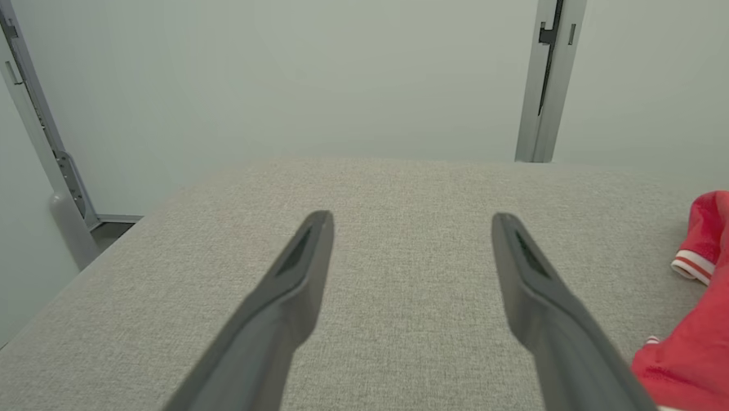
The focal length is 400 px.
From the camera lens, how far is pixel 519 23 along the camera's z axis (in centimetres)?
66.7

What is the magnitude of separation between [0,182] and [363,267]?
648 millimetres

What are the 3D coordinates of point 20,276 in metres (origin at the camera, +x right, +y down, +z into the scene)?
(-0.557, 0.115, 0.674)

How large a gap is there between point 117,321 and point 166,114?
0.670 m

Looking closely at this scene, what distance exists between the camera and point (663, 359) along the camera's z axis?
0.184 metres

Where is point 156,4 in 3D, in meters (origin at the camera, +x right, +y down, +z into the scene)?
(-0.378, -0.367, 0.744)

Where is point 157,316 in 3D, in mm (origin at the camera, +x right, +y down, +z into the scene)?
(-143, 77, 288)

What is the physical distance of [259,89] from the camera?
799 millimetres

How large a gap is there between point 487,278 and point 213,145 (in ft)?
2.425

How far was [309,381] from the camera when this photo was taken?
0.760 feet

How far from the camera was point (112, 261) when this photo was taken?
1.197ft

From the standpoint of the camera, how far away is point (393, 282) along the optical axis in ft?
0.955

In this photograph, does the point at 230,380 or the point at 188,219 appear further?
the point at 188,219

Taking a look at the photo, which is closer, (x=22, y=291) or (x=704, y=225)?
(x=704, y=225)

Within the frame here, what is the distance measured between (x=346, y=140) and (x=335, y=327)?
60.3 centimetres

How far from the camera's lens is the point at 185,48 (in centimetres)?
77.9

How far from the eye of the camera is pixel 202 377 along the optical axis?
65mm

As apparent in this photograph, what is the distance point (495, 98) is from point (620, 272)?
0.526 m

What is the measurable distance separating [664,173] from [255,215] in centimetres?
45.4

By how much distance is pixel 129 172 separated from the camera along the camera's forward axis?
941mm

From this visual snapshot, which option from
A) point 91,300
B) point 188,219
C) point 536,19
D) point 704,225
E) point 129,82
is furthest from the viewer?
point 129,82

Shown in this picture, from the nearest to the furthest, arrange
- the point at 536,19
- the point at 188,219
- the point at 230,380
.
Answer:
the point at 230,380 < the point at 188,219 < the point at 536,19

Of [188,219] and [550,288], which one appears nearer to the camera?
[550,288]
